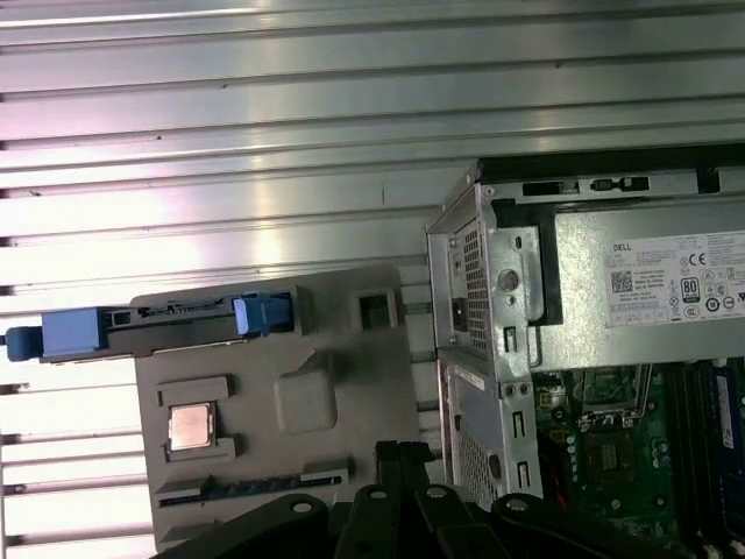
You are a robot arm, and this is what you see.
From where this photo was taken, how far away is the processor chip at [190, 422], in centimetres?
35.6 centimetres, roughly.

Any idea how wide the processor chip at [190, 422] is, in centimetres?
About 3.4 centimetres, judging by the image.

